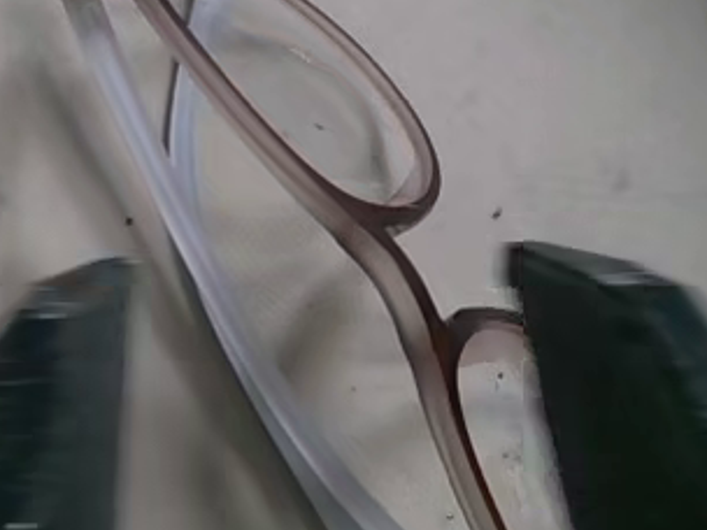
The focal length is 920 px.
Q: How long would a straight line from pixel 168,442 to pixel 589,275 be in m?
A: 0.056 meters
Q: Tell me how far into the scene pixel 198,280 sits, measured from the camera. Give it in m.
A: 0.122 meters
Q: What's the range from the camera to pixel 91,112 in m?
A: 0.133 meters
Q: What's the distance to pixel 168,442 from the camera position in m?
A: 0.116 meters
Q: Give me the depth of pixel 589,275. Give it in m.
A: 0.094 meters
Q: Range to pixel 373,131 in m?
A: 0.148 meters
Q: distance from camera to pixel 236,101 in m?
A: 0.123 meters
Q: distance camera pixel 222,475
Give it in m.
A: 0.117 meters
